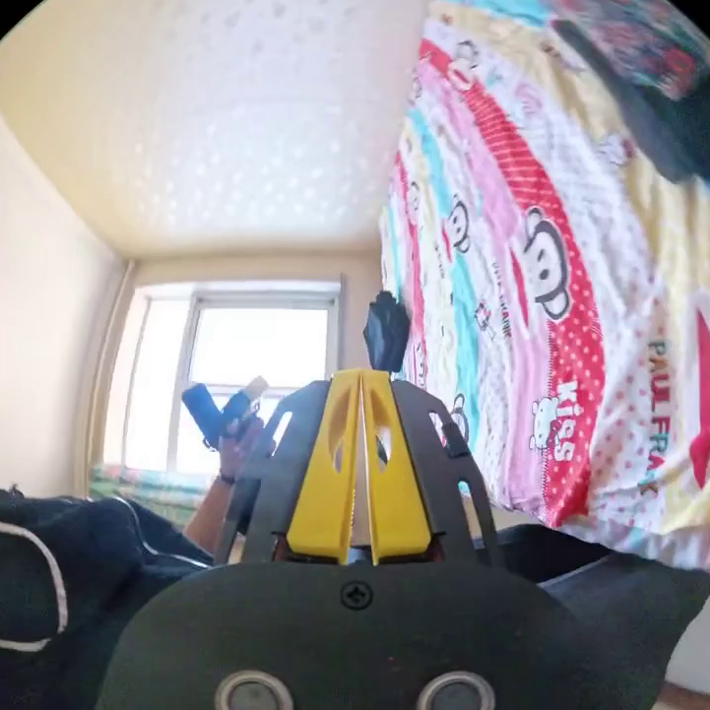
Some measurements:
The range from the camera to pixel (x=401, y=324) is 120.0 centimeters.
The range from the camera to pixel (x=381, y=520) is 6.0 centimeters.
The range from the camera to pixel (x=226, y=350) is 218.4 centimeters.
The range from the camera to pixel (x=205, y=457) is 192.8 centimeters.
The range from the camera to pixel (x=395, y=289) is 148.2 centimeters.
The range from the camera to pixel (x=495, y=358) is 51.1 centimeters.
